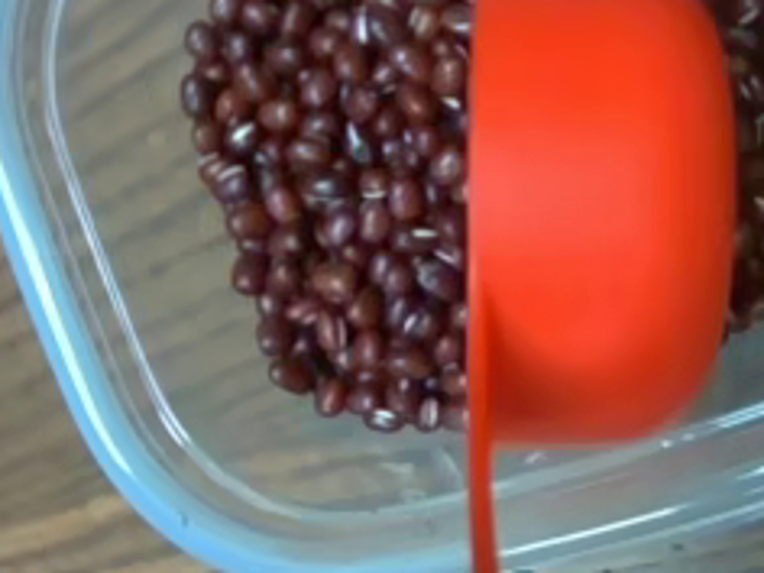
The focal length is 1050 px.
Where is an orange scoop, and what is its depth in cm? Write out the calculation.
Pixel: (603, 137)
Opposite edges: (470, 305), (723, 309)
Apparent size = sqrt((723 - 470)^2 + (309 - 305)^2) = 253 px
Physical size ≈ 3.1 cm
Depth = focal length * physical size / apparent size = 1050 * 3.1 / 253 = 12.9 cm
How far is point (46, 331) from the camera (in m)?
0.150
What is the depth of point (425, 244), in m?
0.178
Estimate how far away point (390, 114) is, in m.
0.178
